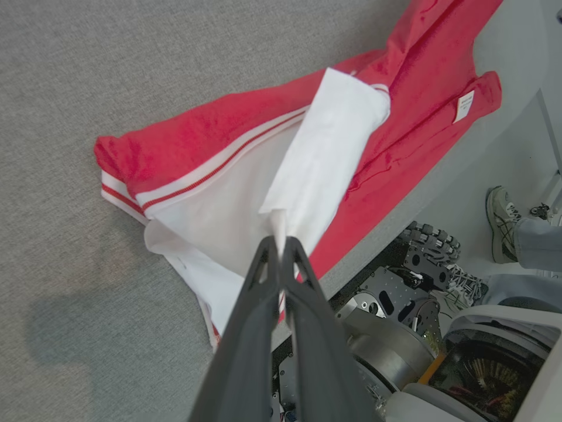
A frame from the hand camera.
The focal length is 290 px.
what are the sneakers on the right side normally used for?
wearing on the feet
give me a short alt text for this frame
Wrist-camera view of a dark two-fingered gripper over crumpled red and white fabric on a grey surface.
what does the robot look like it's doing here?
The gripper is pinching and handling a piece of fabric on a grey surface, maybe to fold or spread it.
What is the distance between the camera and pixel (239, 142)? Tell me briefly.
Roughly 8.0 in.
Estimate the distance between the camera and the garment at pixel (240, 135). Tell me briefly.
About 8.1 in.
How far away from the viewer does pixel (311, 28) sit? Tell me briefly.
10.5 in or so.
